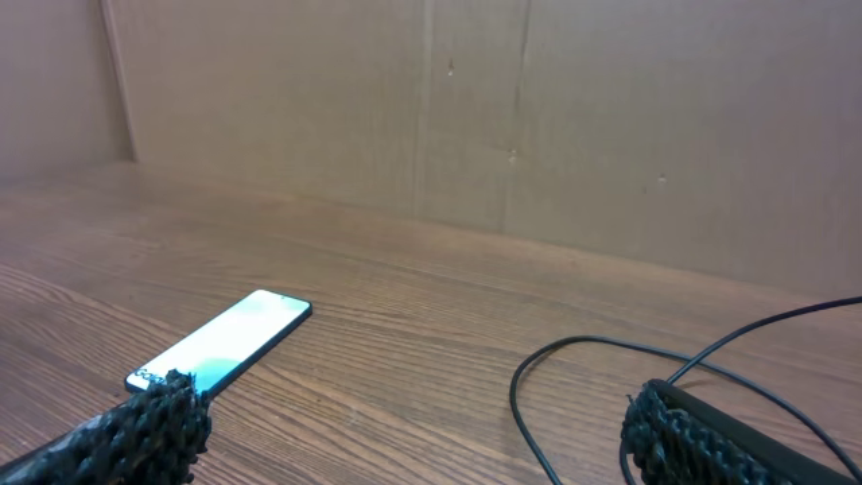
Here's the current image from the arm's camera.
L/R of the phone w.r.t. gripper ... Left
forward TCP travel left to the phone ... 240 mm
